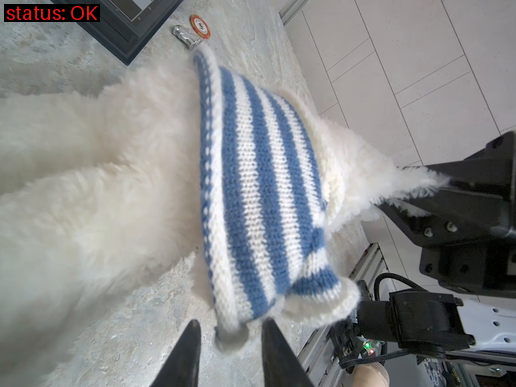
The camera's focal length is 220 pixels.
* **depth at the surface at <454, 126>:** 58.9 cm
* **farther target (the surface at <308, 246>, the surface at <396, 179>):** The surface at <396, 179>
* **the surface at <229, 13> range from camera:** 47.7 cm
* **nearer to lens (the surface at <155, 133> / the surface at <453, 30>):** The surface at <155, 133>
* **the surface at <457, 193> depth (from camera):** 16.0 cm
